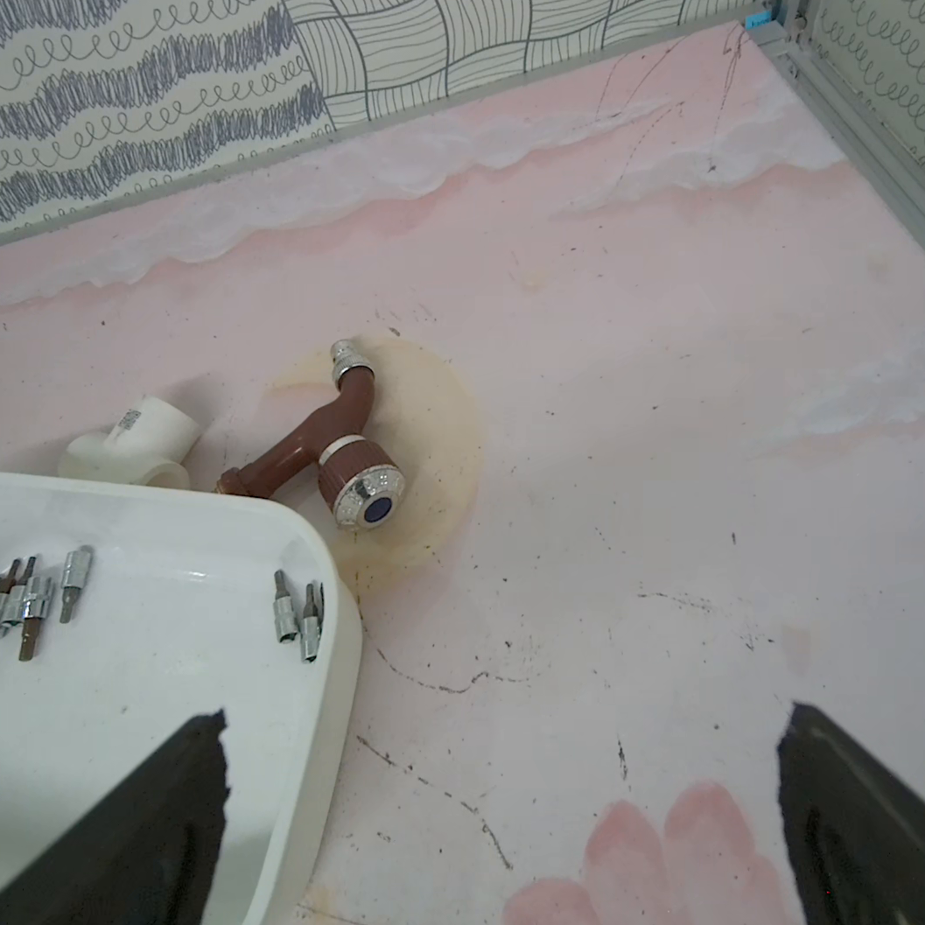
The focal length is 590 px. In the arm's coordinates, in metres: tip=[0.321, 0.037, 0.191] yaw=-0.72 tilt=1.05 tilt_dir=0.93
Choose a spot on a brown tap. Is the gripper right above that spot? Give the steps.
Brown tap: pixel (339, 446)
Going straight down, the gripper lands at: (560, 786)
Gap right in the image ≈ -0.101 m
Gap up in the image ≈ 0.135 m
Image right, in the arm's axes = (cos(yaw), sin(yaw)) = (cos(-0.72), sin(-0.72)) = (0.752, -0.659)
Image up, in the arm's axes = (-sin(yaw), cos(yaw)) = (0.659, 0.752)
Move = gap right × image right + gap up × image up = -0.101 × (0.752, -0.659) + 0.135 × (0.659, 0.752) = (0.013, 0.168) m
New position = tip + move = (0.321, 0.037) + (0.013, 0.168) = (0.334, 0.205) m
Length of the move = √(0.013² + 0.168²) = 0.169 m
Lined up (within 0.02 m)? 0.169 ≥ 0.02, so no
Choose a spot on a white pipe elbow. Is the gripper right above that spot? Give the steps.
White pipe elbow: pixel (136, 439)
Going straight down, the gripper lands at: (560, 786)
Gap right in the image ≈ -0.214 m
Gap up in the image ≈ 0.145 m
Image right, in the arm's axes = (cos(yaw), sin(yaw)) = (cos(-0.72), sin(-0.72)) = (0.752, -0.659)
Image up, in the arm's axes = (-sin(yaw), cos(yaw)) = (0.659, 0.752)
Move = gap right × image right + gap up × image up = -0.214 × (0.752, -0.659) + 0.145 × (0.659, 0.752) = (-0.065, 0.250) m
New position = tip + move = (0.321, 0.037) + (-0.065, 0.250) = (0.256, 0.287) m
Length of the move = √((-0.065)² + 0.250²) = 0.258 m
Lined up (within 0.02 m)? 0.258 ≥ 0.02, so no
